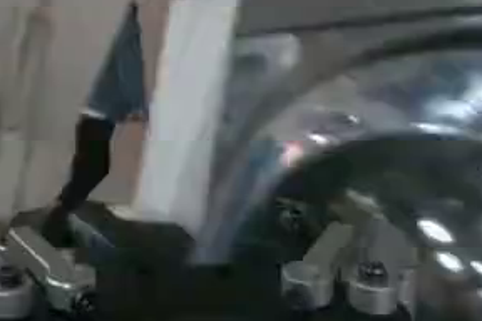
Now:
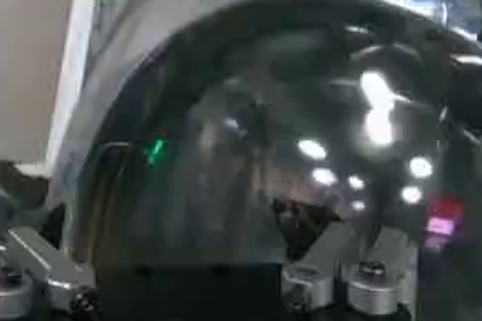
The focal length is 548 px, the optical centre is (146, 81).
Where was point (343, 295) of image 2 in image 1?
on the gripper
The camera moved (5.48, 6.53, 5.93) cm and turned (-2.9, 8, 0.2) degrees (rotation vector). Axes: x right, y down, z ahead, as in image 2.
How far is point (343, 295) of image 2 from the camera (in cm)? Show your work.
Match in image 1: it moves with the camera, so can't triangulate
Depth ≈ 14.1 cm
